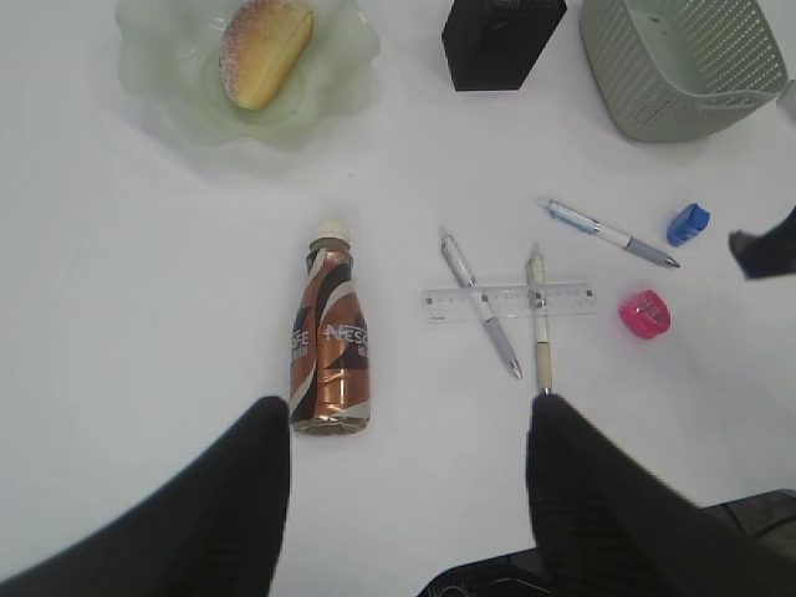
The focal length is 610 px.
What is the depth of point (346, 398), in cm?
42.0
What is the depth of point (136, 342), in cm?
45.7
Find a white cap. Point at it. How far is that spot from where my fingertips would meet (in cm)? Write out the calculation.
Where the fingertips would meet: at (410, 439), depth ≈ 12.0 cm
White cap: at (330, 229), depth ≈ 48.3 cm
Forward = object depth − fingertip depth = 48.3 − 12.0 = 36.3 cm
Right of the fingertips ≈ -5.6 cm
Down from the fingertips ≈ -7.0 cm
Straight-line distance = √(forward² + right² + down²) = √(36.3² + (-5.6)² + (-7.0)²) = 37.4 cm
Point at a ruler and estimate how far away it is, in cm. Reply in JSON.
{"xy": [445, 305], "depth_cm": 52.0}
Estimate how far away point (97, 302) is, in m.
0.462
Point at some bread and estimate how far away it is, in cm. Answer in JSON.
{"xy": [269, 31], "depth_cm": 51.6}
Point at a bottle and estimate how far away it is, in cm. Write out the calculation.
Position in the image: (330, 367)
Edge pixels: (294, 327), (366, 327)
Apparent size = 366 − 294 = 72 px
Physical size ≈ 5.3 cm
Depth = focal length × physical size ÷ apparent size = 610 × 5.3 ÷ 72 = 44.9 cm
